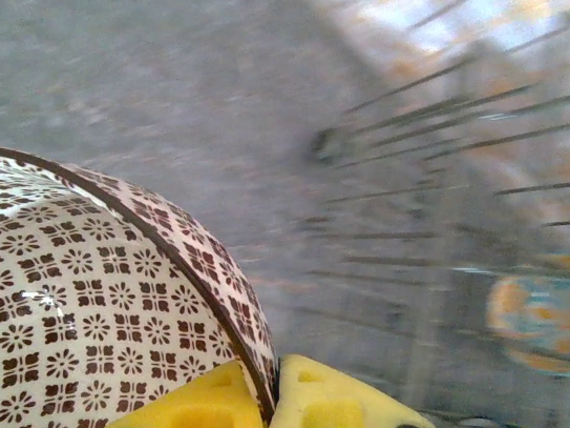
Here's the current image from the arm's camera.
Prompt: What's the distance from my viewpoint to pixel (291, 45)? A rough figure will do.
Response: Roughly 39 cm.

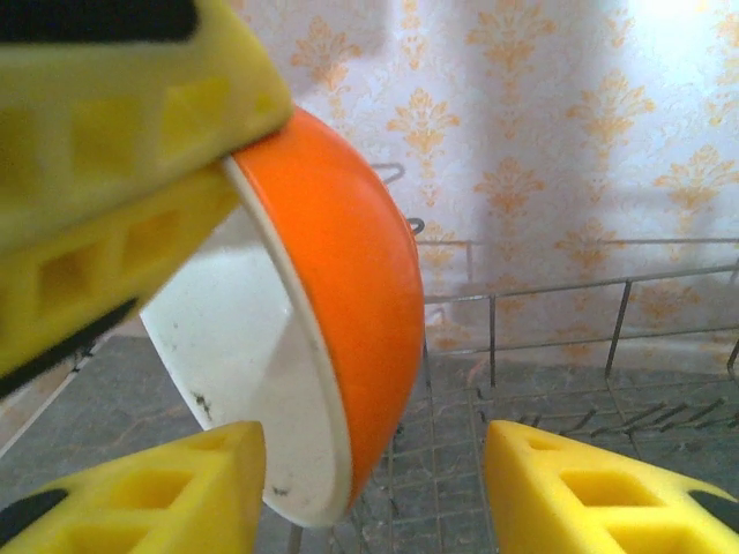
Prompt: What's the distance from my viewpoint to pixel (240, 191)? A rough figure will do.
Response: Roughly 7 cm.

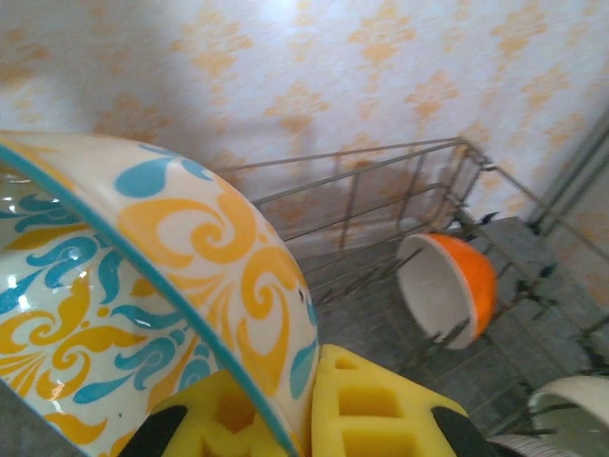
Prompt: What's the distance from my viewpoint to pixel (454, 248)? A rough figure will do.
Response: Roughly 34 cm.

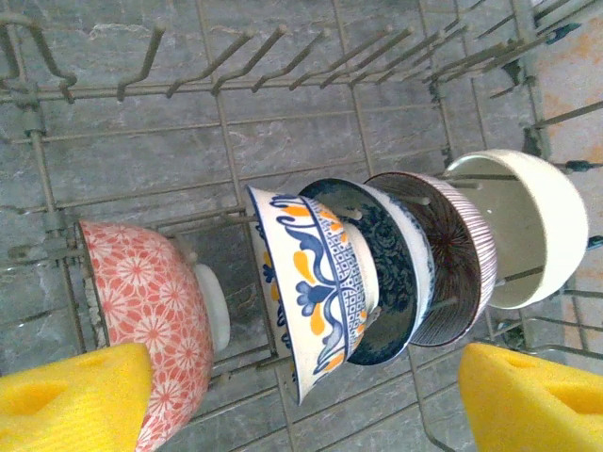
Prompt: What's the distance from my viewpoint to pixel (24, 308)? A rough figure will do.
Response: Roughly 23 cm.

